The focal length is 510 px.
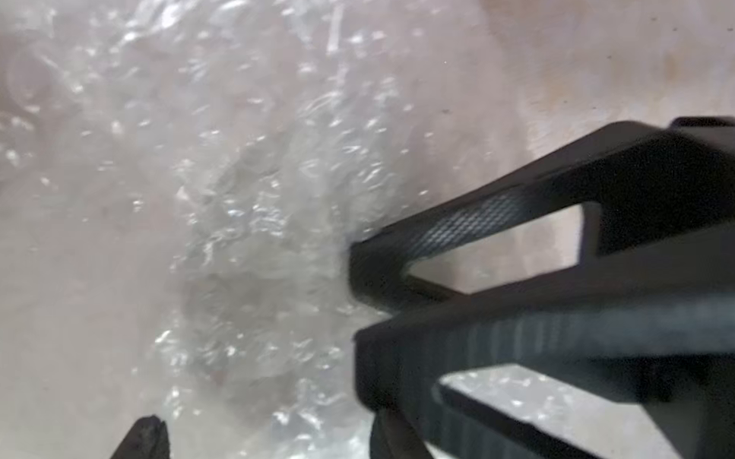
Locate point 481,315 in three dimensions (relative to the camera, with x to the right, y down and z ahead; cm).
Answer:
(1.8, 1.3, 9.5)

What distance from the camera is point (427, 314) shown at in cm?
10.1

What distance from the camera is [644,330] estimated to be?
0.290 feet

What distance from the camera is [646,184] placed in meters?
0.13

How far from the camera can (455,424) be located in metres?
0.10

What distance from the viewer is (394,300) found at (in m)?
0.14

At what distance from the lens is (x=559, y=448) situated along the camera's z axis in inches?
4.08

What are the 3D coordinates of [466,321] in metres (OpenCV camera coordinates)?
(0.016, 0.014, 0.095)

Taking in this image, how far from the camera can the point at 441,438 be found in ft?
0.33

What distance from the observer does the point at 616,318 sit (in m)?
0.09

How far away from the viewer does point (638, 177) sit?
5.17 inches

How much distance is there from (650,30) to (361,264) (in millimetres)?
311

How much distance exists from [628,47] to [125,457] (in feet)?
1.17

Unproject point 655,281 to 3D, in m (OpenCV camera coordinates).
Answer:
(0.042, 0.007, 0.090)
